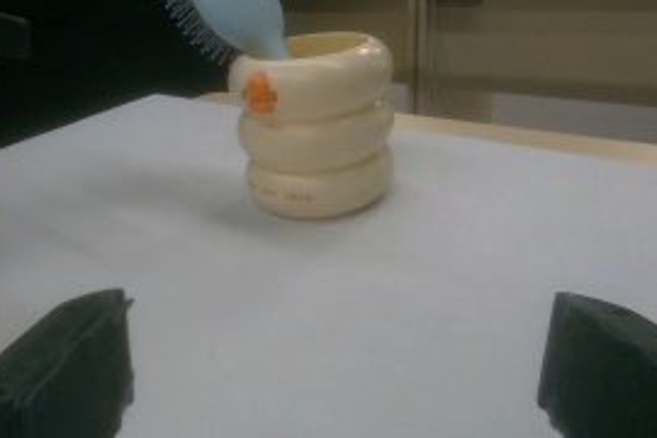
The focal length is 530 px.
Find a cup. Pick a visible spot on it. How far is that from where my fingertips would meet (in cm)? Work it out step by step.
Where the fingertips would meet: at (327, 322), depth ~ 11.2 cm
Cup: at (317, 115), depth ~ 30.4 cm
Forward = object depth - fingertip depth = 30.4 - 11.2 = 19.2 cm
Right of the fingertips ~ 1.0 cm
Down from the fingertips ~ -10.5 cm
Total distance = sqrt(forward**2 + right**2 + down**2) = sqrt(19.2**2 + 1.0**2 + (-10.5)**2) = 21.9 cm
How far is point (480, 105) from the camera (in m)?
1.669
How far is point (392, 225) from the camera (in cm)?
32.9
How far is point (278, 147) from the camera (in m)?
0.317
